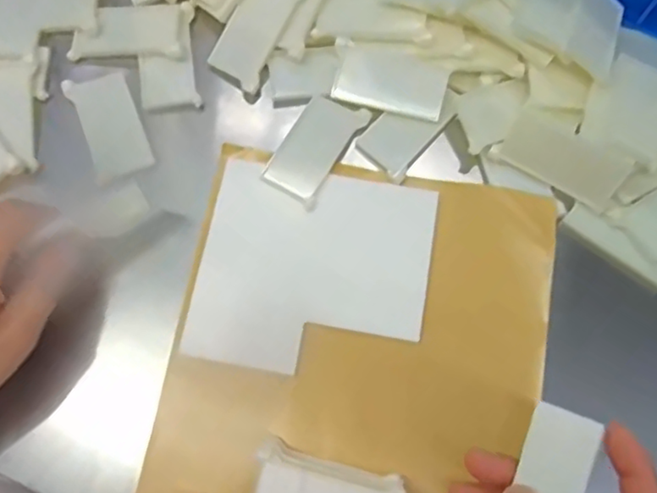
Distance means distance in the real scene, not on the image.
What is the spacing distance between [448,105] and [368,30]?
7.2 cm

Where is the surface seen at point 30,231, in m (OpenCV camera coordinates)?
(-0.153, -0.008, 0.317)

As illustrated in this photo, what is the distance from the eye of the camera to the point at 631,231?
1.225ft

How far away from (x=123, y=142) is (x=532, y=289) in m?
0.266

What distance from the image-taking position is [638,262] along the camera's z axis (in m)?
0.371

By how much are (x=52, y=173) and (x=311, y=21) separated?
19.0 cm

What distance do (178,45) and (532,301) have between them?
10.78 inches

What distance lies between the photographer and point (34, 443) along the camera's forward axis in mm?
343

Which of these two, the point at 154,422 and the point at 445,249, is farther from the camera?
the point at 445,249

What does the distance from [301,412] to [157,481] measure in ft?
0.280

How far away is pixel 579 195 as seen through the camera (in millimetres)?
382

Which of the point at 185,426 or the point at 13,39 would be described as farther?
the point at 13,39

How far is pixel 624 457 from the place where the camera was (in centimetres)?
28.4

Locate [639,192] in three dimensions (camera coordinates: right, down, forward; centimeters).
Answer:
(19.0, -3.3, 37.8)

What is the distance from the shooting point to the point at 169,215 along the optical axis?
0.388 meters

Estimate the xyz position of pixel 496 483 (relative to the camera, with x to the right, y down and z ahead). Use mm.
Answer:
(84, 118, 309)

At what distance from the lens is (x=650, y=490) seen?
0.273m

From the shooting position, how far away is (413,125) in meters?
0.395

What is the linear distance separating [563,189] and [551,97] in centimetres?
5.7

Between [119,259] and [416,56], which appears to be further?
[416,56]

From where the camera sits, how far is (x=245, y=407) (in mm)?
343
